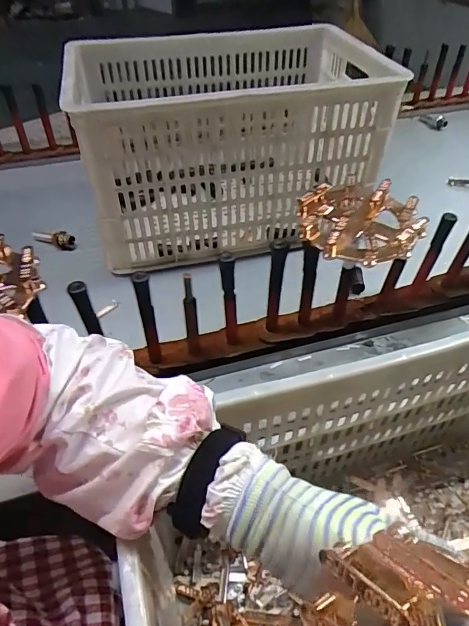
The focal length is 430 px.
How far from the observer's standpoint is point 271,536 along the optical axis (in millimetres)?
283

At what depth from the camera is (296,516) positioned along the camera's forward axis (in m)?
0.278

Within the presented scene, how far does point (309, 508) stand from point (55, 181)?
0.780 meters

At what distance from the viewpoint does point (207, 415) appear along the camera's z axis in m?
0.319

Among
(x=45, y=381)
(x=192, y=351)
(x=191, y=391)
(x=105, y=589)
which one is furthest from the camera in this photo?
(x=192, y=351)

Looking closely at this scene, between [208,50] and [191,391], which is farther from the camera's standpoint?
[208,50]

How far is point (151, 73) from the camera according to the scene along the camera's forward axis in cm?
68.9

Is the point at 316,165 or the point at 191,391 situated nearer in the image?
the point at 191,391

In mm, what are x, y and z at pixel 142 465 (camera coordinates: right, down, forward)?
(-63, 105, 295)

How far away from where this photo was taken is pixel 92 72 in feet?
2.212

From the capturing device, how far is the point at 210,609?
511 millimetres

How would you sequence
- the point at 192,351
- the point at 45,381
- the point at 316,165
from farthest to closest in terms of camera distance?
the point at 316,165 > the point at 192,351 > the point at 45,381

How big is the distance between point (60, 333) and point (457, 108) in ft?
3.956

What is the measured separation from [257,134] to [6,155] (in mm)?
492

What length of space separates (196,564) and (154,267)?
0.423 metres

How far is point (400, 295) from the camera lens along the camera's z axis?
62.4 cm

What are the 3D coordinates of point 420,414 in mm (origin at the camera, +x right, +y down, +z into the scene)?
(245, 133, 566)

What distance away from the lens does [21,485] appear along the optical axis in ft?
1.480

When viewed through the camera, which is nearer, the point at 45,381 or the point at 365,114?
the point at 45,381

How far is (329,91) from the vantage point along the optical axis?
53.8 centimetres

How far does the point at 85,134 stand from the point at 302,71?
45.4 cm

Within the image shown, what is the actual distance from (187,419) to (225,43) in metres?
0.611

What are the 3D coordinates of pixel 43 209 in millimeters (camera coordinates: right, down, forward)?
(-371, -201, 839)
